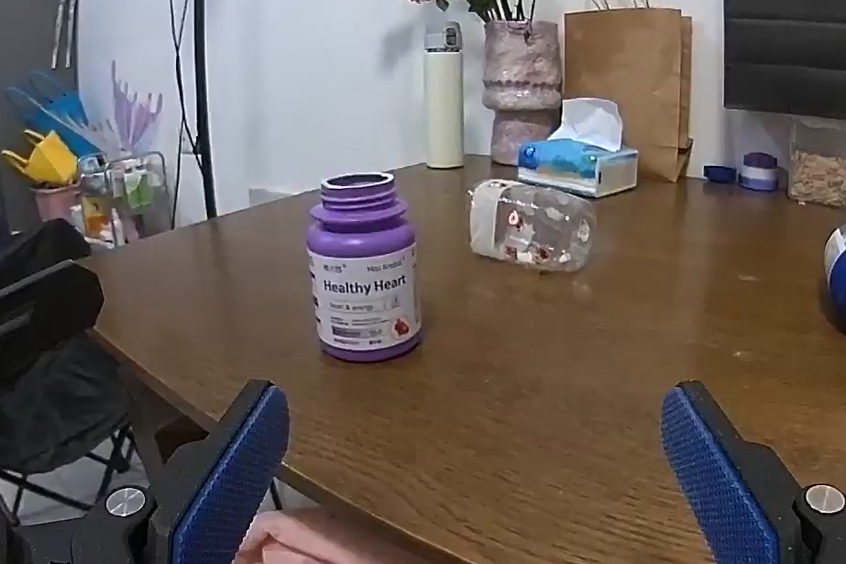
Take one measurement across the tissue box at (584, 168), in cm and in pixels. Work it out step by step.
Real size ≈ 16.3 cm
Endpoints: (517, 158), (637, 176)
Apparent size = √((637 - 517)² + (176 - 158)²) = 121 px
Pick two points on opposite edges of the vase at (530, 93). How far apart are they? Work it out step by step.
Real size ≈ 12.6 cm
Endpoints: (483, 93), (561, 93)
Apparent size = 561 - 483 = 78 px
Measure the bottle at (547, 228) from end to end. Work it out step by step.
Real size ≈ 10.0 cm
Endpoints: (469, 214), (592, 237)
Apparent size = √((592 - 469)² + (237 - 214)²) = 125 px
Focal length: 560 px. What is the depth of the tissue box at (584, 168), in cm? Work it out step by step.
Distance = focal length × real size / apparent size = 560 × 16.3 / 121 = 75.4 cm
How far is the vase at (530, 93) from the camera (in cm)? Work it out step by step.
Distance = focal length × real size / apparent size = 560 × 12.6 / 78 = 90.5 cm
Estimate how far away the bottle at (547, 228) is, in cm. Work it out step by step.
Distance = focal length × real size / apparent size = 560 × 10.0 / 125 = 44.8 cm
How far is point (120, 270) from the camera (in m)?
0.451
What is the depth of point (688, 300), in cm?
38.5
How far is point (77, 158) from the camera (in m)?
1.946
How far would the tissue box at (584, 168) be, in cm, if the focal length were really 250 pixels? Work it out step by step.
Distance = focal length × real size / apparent size = 250 × 16.3 / 121 = 33.7 cm
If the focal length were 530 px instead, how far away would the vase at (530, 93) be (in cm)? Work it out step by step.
Distance = focal length × real size / apparent size = 530 × 12.6 / 78 = 85.6 cm
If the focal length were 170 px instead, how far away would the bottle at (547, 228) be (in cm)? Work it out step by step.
Distance = focal length × real size / apparent size = 170 × 10.0 / 125 = 13.6 cm
